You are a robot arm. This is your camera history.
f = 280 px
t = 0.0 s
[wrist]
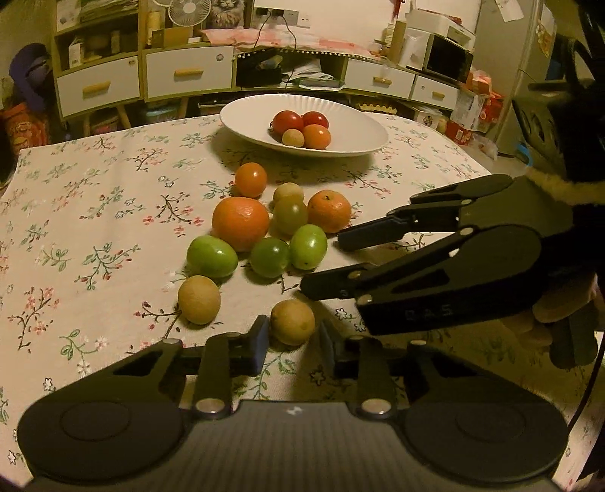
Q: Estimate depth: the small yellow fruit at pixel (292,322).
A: Maybe 149 millimetres.
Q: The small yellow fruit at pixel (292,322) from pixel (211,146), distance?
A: That's roughly 250 millimetres.
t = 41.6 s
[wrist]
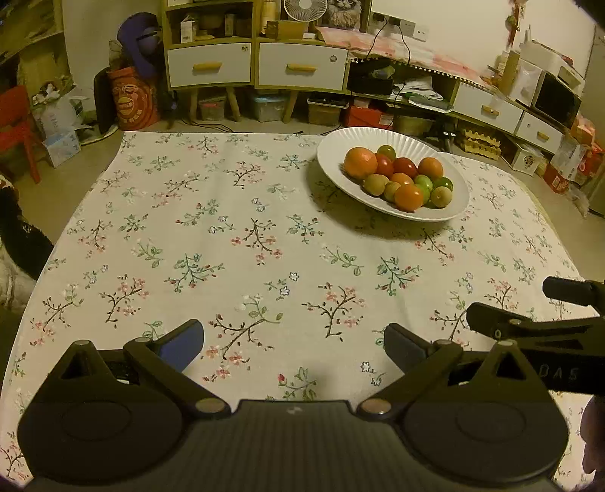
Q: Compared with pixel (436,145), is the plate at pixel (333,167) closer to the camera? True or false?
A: true
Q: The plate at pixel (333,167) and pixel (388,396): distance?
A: Roughly 303 millimetres.
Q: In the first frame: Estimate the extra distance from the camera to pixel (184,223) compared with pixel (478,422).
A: That's about 172 millimetres.
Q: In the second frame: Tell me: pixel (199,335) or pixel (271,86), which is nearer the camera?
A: Pixel (199,335), I think.
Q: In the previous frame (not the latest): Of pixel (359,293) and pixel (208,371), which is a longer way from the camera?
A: Pixel (359,293) sits farther back.
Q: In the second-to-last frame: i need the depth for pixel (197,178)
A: Roughly 258 millimetres from the viewpoint.
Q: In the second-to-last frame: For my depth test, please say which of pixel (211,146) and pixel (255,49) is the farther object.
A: My answer is pixel (255,49).
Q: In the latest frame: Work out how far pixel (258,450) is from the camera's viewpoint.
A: 46 millimetres or so.
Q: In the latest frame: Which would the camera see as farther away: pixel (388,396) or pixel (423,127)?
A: I think pixel (423,127).
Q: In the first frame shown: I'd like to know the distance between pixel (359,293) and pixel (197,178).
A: Just about 202 millimetres.
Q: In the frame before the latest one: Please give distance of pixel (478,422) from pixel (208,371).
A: It comes to 74 millimetres.
